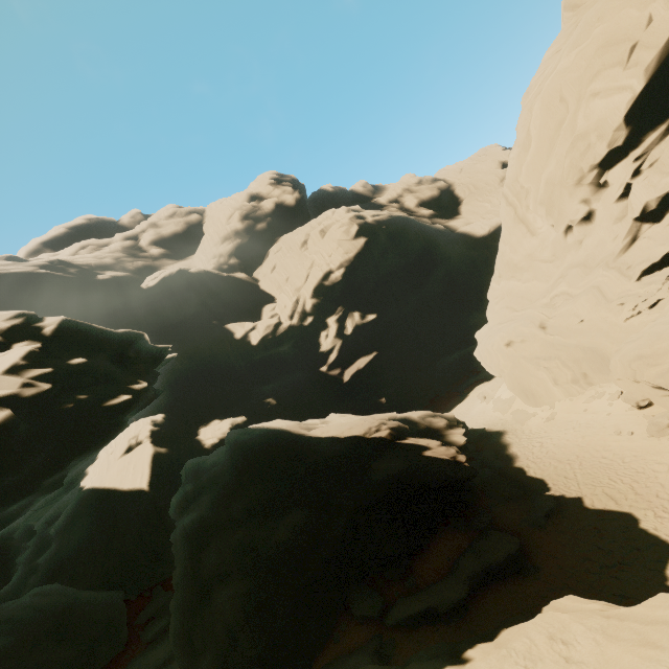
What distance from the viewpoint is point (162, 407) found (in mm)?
46844

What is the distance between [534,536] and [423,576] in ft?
17.0

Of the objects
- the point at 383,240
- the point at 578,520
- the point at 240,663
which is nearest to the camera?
the point at 240,663

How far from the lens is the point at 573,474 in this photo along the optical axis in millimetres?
17734

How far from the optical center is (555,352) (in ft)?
79.2

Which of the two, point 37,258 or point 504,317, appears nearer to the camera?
point 504,317

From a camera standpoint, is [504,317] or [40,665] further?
[504,317]

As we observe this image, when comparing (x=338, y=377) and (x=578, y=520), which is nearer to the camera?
(x=578, y=520)

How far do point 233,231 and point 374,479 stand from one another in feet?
218

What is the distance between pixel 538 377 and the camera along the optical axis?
992 inches

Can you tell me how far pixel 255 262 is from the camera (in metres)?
71.7

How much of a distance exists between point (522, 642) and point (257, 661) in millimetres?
12495

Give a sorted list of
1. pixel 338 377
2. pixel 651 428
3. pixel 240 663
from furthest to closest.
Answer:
1. pixel 338 377
2. pixel 651 428
3. pixel 240 663

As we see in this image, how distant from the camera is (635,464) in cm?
1588

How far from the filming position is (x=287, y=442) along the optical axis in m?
20.7

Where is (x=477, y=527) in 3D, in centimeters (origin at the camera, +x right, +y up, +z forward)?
(678, -916, 1589)

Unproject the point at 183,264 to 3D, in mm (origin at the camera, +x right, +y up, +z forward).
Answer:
(-33500, 15417, 74188)

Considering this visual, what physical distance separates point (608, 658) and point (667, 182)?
23102 millimetres

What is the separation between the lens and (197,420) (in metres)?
45.6

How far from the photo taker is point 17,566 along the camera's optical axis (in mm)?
21688

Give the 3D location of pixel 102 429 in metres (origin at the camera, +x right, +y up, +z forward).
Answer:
(-7.44, -3.04, 10.74)

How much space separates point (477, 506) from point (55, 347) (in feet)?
68.3

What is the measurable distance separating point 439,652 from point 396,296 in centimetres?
5323
